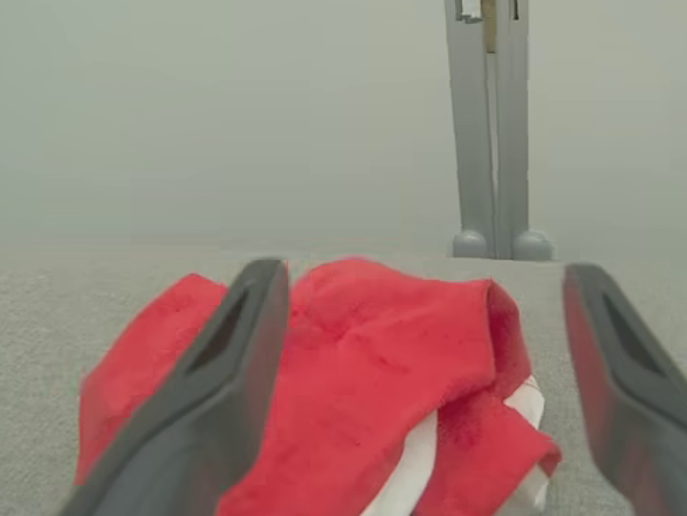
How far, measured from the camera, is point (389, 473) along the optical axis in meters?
0.191

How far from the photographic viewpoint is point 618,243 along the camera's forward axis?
0.719 m

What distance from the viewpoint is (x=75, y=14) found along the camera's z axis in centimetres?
80.5

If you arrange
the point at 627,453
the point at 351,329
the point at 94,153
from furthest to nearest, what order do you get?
the point at 94,153, the point at 351,329, the point at 627,453

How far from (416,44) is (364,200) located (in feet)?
0.624

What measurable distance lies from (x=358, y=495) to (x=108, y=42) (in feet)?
2.446

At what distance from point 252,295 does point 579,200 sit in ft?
2.186

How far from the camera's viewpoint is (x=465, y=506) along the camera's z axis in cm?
20.2

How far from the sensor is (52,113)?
88.4 centimetres

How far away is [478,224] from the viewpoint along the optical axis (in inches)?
30.09

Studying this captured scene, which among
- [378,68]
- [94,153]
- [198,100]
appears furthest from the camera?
[94,153]

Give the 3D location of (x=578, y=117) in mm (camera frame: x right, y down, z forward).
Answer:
(233, -139, 669)

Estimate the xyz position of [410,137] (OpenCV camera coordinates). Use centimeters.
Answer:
(7.3, -13.0, 74.0)

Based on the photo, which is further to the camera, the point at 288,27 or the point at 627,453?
the point at 288,27

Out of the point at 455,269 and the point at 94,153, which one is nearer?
the point at 455,269

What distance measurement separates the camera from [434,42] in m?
0.682

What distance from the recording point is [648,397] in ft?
0.265

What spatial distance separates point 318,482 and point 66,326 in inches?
11.48

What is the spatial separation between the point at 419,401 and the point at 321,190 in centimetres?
62.6

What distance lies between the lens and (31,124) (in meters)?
0.904

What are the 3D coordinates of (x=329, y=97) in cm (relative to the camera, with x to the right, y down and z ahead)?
(-1.4, -17.3, 74.8)

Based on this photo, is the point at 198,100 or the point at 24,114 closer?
the point at 198,100

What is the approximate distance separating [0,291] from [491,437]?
40.4 cm
